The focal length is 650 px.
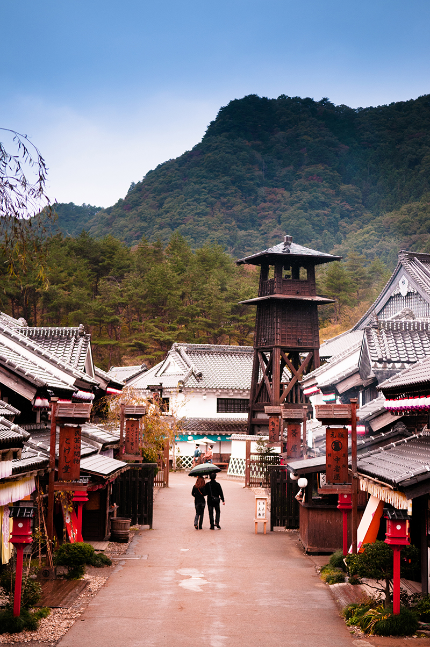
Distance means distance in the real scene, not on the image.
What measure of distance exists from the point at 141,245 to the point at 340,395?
1884 inches

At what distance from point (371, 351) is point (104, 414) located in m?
13.7

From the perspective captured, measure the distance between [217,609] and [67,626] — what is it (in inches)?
92.9

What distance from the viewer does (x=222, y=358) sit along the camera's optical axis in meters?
46.8

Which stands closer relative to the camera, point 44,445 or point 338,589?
point 338,589

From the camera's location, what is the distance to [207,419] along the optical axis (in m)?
42.2

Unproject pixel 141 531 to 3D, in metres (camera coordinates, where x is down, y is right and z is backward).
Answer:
(5.74, -2.03, -18.02)

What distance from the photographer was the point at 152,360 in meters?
57.7

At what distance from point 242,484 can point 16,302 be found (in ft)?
106

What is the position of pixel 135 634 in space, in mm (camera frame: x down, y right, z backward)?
(4224, -1077, -8852)

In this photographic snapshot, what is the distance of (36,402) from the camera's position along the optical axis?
45.8ft

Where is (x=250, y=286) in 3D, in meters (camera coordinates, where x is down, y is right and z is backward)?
(-3.37, 3.27, -59.66)

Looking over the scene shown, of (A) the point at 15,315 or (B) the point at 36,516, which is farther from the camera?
(A) the point at 15,315

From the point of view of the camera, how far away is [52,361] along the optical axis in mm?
18953

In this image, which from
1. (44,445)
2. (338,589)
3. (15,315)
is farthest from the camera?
(15,315)

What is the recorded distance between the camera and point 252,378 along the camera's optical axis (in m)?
37.3

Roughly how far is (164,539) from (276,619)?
24.9ft

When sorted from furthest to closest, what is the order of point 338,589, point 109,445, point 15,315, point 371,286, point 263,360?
point 371,286, point 15,315, point 263,360, point 109,445, point 338,589

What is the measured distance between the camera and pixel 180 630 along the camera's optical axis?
902cm

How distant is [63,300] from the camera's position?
54.5 metres

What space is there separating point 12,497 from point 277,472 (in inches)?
408

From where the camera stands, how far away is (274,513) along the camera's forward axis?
18391 millimetres

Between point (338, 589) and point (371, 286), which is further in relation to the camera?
point (371, 286)
